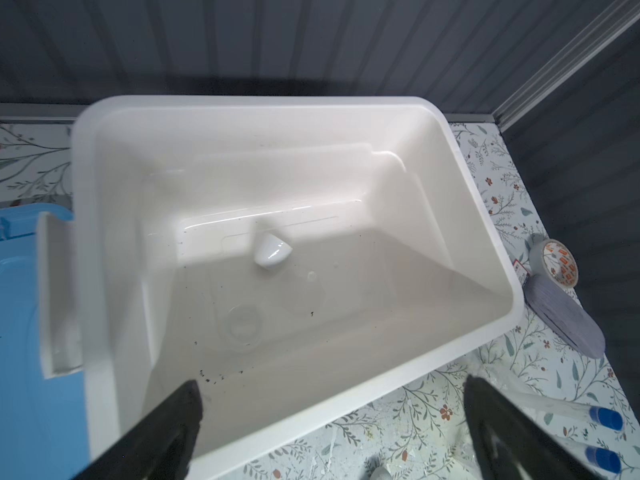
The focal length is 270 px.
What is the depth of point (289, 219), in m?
0.384
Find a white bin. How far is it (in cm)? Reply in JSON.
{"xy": [395, 289], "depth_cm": 40.7}
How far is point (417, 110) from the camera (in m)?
0.293
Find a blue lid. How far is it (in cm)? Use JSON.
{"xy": [17, 415], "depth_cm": 24.1}
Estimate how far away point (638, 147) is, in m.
0.471
